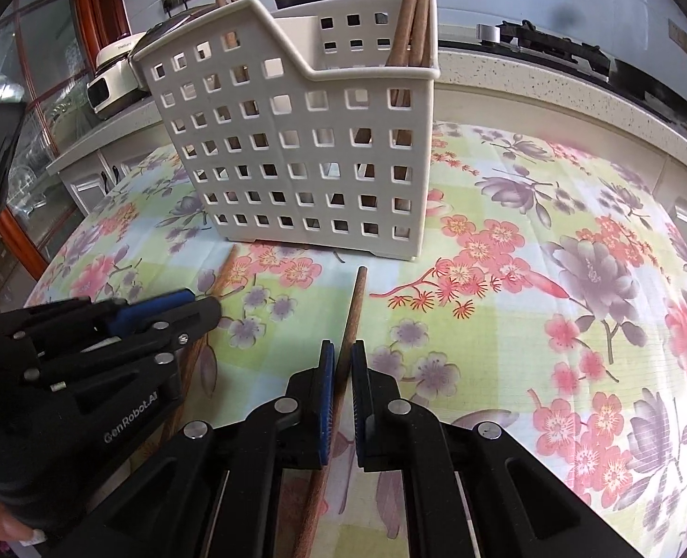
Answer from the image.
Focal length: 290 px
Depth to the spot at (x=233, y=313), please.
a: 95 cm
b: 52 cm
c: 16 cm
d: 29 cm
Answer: c: 16 cm
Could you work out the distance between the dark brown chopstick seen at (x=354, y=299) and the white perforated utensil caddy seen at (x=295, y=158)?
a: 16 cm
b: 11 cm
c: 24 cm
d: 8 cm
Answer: d: 8 cm
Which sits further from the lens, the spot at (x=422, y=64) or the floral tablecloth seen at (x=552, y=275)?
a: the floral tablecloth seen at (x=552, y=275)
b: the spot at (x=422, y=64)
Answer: a: the floral tablecloth seen at (x=552, y=275)
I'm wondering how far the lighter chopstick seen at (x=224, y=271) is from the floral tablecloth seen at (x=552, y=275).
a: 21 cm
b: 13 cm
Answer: a: 21 cm
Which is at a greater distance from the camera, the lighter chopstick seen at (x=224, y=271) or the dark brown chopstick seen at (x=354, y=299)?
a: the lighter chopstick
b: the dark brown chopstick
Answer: a: the lighter chopstick
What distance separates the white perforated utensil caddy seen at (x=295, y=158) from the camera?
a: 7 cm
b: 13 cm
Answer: b: 13 cm
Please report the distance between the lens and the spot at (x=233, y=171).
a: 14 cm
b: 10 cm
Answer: a: 14 cm
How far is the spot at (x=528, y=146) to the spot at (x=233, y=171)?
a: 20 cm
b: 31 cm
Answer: b: 31 cm
